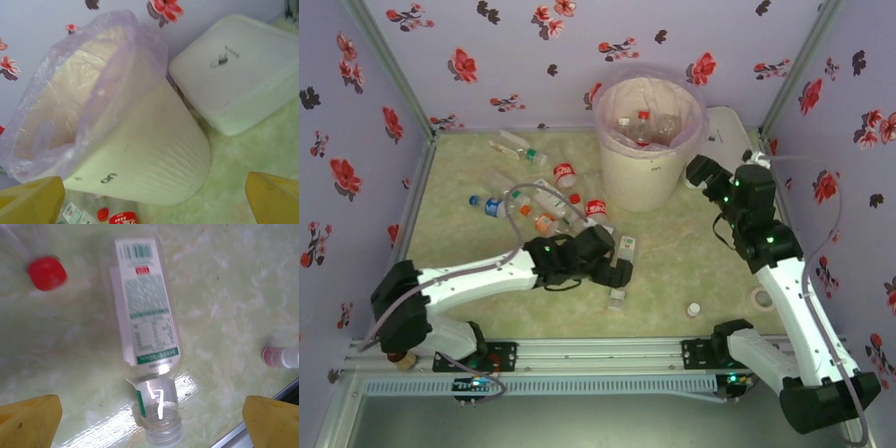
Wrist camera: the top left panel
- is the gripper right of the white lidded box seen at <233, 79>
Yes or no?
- No.
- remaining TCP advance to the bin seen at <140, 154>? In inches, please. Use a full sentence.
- In the pointing direction, the distance still to close between the jaws and the bin seen at <140, 154> is 4.2 inches.
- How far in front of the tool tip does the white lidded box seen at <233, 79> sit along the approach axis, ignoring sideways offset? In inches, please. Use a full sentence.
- The gripper's remaining advance to be level with the white lidded box seen at <233, 79> is 11.4 inches.
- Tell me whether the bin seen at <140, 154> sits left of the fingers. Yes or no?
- Yes.
